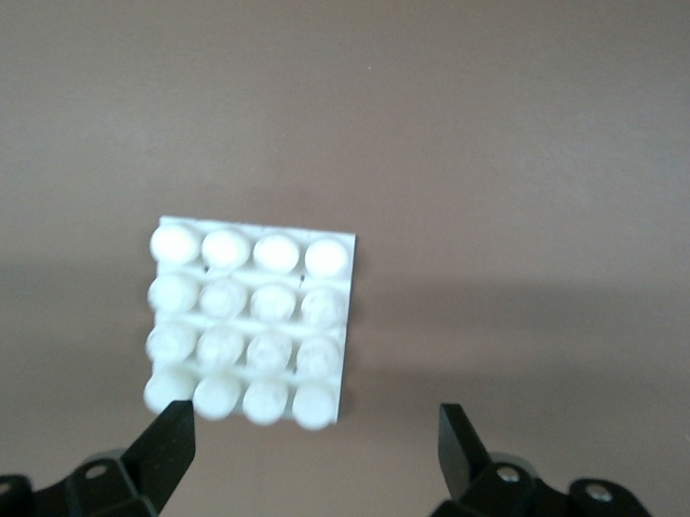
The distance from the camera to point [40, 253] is 27.7 centimeters.
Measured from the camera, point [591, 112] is 26.3 centimeters away.
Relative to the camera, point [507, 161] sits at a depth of 26.7 centimeters.
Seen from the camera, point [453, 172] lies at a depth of 26.8 centimeters.
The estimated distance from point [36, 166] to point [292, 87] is 17.6 centimeters.
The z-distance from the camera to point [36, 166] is 27.1 centimeters.
